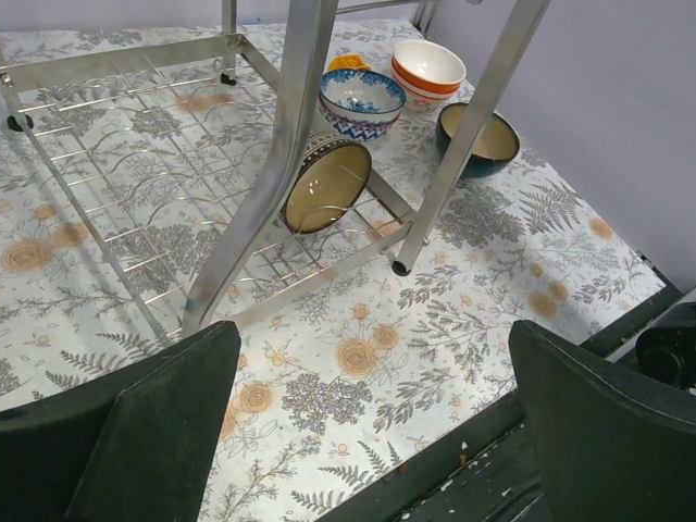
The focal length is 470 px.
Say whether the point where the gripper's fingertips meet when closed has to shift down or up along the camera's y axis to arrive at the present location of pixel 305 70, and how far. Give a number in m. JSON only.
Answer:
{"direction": "up", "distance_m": 0.103}

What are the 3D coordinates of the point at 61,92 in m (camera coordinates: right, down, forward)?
(-0.349, -0.205, 0.598)

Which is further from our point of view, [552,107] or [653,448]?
[552,107]

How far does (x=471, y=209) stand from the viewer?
2.124ft

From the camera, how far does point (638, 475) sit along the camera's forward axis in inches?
2.83

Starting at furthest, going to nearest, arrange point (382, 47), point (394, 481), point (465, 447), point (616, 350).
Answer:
point (382, 47) > point (616, 350) > point (465, 447) > point (394, 481)

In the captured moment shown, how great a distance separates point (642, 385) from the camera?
86mm

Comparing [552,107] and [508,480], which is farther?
[552,107]

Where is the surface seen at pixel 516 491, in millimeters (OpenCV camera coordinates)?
(158, 216, 423)

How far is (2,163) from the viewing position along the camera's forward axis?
20.36 inches

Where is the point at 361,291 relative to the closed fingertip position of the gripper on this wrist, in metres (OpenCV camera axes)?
(0.007, 0.014, 0.373)

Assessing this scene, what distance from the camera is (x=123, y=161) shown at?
0.556 meters

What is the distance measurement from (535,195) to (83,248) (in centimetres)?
60.0

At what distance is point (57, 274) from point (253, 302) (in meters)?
0.181

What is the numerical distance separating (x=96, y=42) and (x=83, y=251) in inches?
14.27

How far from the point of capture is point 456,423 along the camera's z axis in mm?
453

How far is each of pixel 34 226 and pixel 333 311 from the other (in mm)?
305

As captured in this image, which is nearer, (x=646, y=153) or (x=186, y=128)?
(x=186, y=128)

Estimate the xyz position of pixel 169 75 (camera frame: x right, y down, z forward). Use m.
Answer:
(-0.245, -0.256, 0.665)

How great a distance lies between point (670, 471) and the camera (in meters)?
0.064

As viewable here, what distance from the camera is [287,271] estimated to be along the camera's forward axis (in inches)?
20.31

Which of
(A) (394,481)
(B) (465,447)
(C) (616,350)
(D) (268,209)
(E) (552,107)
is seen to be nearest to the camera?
(D) (268,209)

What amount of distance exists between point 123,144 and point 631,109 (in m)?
0.721

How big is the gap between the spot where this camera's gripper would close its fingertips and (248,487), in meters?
0.298

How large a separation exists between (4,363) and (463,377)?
0.413 meters

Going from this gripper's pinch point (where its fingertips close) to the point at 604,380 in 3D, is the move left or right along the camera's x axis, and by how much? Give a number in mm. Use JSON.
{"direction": "right", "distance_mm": 41}

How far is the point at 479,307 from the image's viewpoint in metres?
0.547
